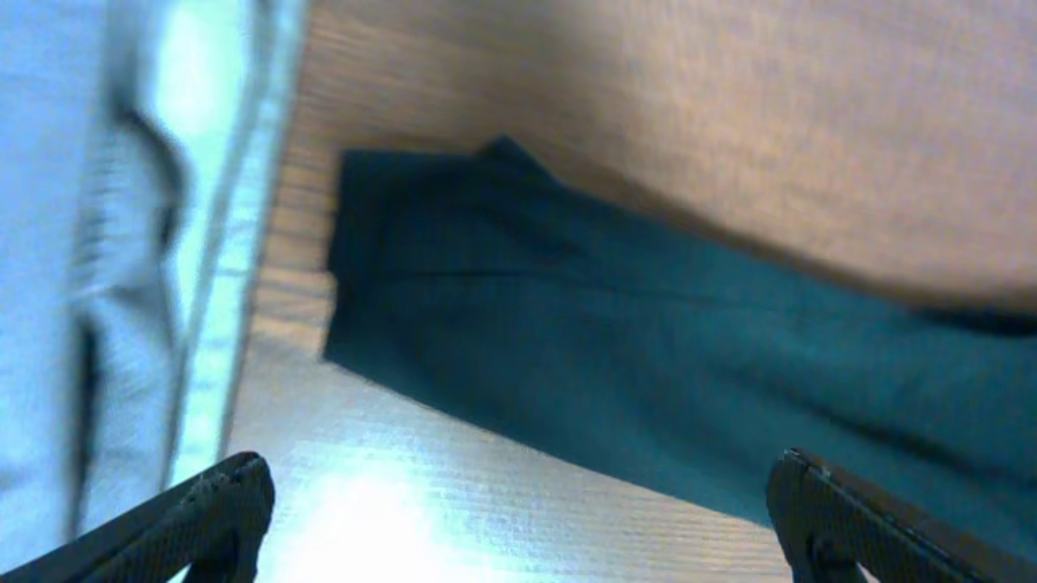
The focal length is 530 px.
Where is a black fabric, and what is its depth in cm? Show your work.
Position in the image: (653, 355)
Endpoints: (645, 485), (727, 248)
Size in the image = sqrt((727 - 645)^2 + (485 - 248)^2) = 251 px
Real size: about 11.0 cm
Depth = focal length * real size / size in the image = 530 * 11.0 / 251 = 23.2 cm
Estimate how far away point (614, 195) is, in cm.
23.4
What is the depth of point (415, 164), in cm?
21.6
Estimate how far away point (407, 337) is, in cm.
21.1
